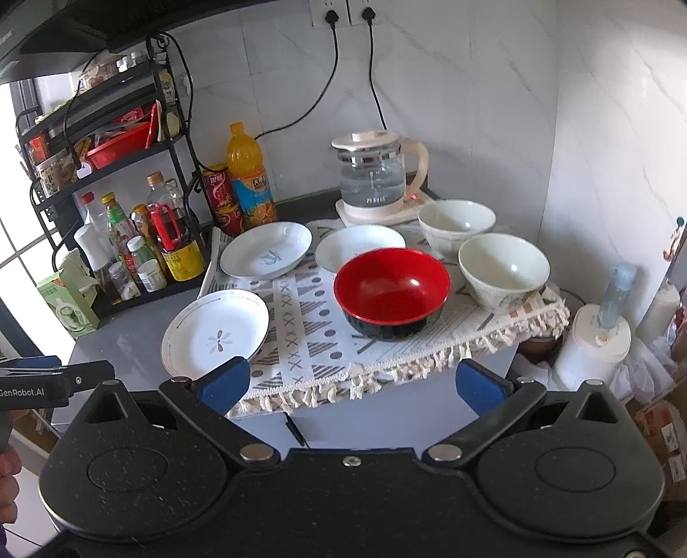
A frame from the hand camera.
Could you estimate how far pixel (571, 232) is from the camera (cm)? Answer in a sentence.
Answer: Pixel (571, 232) is at a depth of 96.4cm.
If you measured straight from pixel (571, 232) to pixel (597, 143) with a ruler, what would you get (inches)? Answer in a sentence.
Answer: The estimated distance from pixel (597, 143) to pixel (571, 232) is 14.1in.
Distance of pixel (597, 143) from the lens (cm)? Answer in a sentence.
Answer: Relative to the camera, pixel (597, 143) sits at a depth of 71.2cm.
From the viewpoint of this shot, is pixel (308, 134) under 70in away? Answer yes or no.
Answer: yes
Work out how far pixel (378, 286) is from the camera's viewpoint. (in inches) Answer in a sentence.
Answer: From where the picture was taken, pixel (378, 286) is about 20.2in away.
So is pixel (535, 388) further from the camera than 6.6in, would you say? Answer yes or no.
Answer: no
